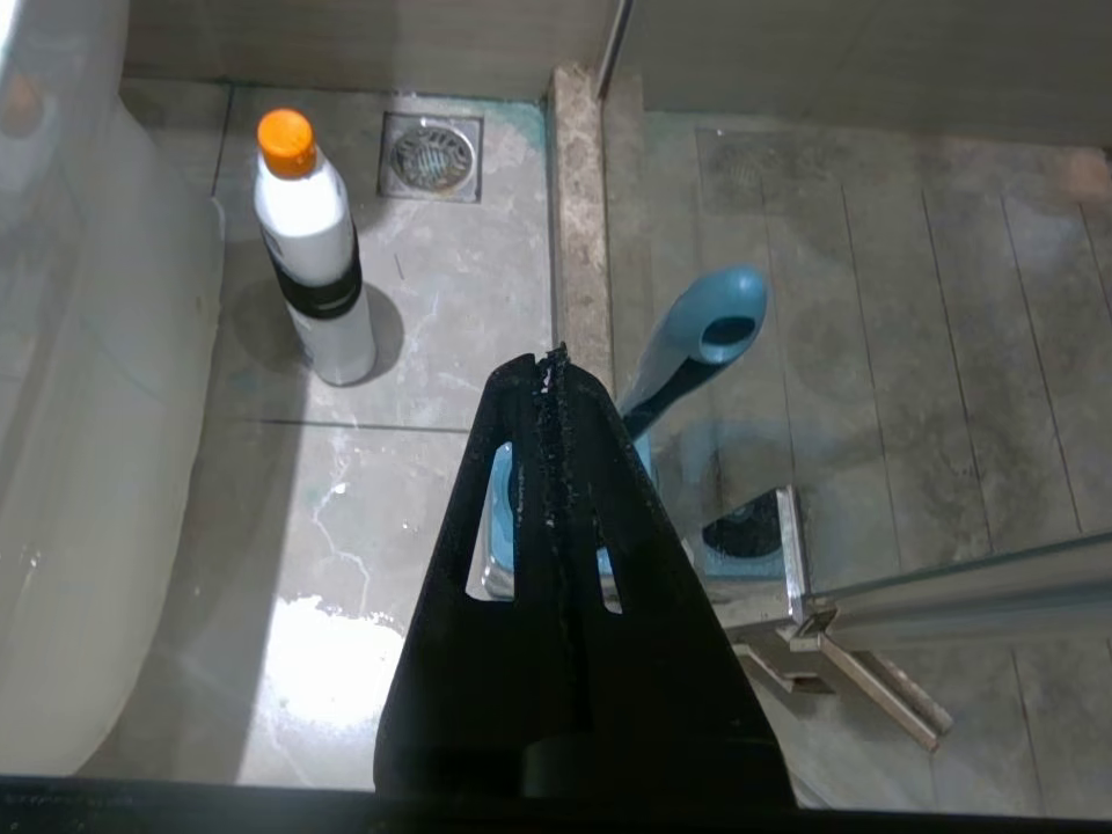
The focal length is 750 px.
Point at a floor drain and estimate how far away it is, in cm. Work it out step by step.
Pixel: (432, 143)
Edge pixels: (381, 154), (477, 160)
Apparent span = √((477 − 381)² + (160 − 154)²) = 96 px
Physical span ≈ 9.6 cm
Depth = focal length × physical span ÷ apparent span = 750 × 9.6 ÷ 96 = 75.0 cm
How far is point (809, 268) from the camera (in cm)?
72.4
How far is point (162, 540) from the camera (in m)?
0.592
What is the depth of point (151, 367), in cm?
56.0
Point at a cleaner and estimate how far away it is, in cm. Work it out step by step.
Pixel: (304, 212)
Edge pixels: (270, 256), (355, 236)
Apparent span = √((355 − 270)² + (256 − 236)²) = 87 px
Physical span ≈ 5.5 cm
Depth = focal length × physical span ÷ apparent span = 750 × 5.5 ÷ 87 = 47.4 cm
